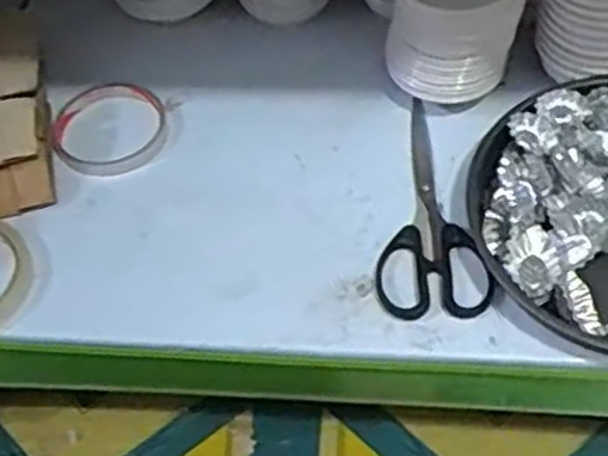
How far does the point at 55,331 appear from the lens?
1.793ft

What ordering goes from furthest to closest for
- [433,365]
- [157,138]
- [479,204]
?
[157,138]
[479,204]
[433,365]

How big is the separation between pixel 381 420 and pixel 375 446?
20 mm

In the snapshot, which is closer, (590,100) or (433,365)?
(433,365)

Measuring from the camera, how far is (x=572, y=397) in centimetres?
52.0

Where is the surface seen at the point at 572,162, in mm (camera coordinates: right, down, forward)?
(181, -44, 564)

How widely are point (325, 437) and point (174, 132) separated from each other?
10.00 inches

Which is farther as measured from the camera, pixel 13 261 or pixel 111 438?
pixel 111 438

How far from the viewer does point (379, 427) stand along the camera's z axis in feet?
2.060

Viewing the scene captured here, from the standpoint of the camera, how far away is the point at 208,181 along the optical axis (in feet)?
2.023

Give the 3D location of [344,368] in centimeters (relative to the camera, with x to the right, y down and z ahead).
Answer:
(2.5, 8.8, 52.9)

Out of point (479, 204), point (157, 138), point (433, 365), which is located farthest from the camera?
point (157, 138)

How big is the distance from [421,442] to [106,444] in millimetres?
236

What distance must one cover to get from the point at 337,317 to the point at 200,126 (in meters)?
0.199

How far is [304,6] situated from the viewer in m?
0.685

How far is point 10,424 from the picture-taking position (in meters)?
0.658

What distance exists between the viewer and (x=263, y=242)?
1.903 ft

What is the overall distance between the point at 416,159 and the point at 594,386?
199mm

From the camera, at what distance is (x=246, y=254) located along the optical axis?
57.4 centimetres

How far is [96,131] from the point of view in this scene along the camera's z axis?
64.4 cm

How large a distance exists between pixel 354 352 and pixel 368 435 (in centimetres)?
12.8

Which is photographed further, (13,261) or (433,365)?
(13,261)

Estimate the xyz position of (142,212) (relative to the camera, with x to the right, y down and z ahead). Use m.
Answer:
(-0.113, -0.011, 0.599)
